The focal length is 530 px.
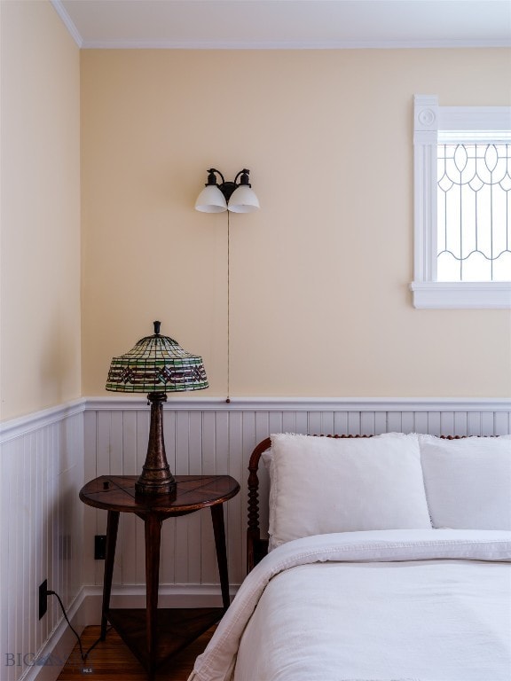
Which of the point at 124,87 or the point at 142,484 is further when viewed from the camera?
the point at 124,87

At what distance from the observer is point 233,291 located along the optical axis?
8.31ft

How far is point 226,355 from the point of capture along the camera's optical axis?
253 cm

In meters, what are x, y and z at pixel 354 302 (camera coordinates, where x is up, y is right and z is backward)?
(0.18, 0.47, -2.54)

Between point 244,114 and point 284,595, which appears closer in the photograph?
point 284,595

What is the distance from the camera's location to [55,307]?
2.21 metres

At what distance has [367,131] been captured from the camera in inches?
99.9

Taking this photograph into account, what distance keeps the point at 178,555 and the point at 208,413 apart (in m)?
0.70

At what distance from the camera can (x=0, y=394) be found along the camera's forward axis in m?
1.72

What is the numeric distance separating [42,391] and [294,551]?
1.13 metres

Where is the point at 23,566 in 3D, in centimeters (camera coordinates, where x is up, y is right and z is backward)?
(-80, -82, -188)

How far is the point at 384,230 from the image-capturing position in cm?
254

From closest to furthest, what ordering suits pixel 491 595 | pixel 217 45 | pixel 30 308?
pixel 491 595 < pixel 30 308 < pixel 217 45

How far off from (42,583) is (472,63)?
2983mm

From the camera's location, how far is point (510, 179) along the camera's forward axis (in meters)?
2.63

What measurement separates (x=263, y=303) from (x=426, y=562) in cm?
132

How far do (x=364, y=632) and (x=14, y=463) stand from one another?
124 cm

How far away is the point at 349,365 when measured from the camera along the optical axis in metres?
2.54

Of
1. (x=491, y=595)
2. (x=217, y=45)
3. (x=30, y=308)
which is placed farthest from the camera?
(x=217, y=45)

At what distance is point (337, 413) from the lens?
252 centimetres

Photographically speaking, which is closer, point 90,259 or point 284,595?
point 284,595

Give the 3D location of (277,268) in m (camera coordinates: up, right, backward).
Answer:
(0.35, 0.10, -2.53)

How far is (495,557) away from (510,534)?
0.47 ft
